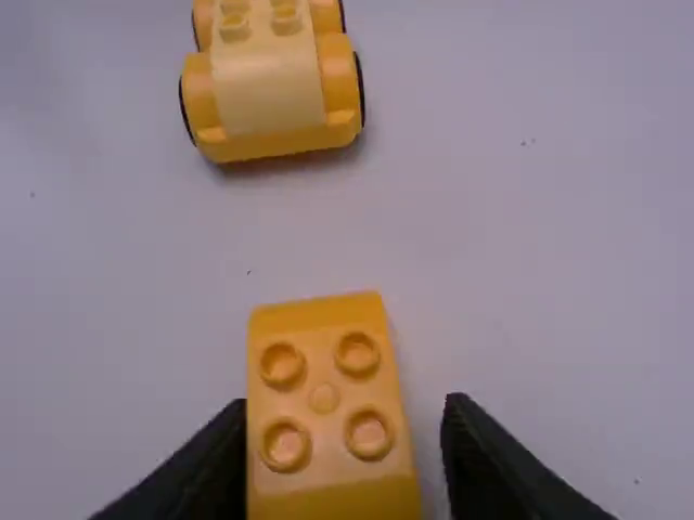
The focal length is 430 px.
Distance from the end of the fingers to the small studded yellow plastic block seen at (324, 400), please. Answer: 1.4 cm.
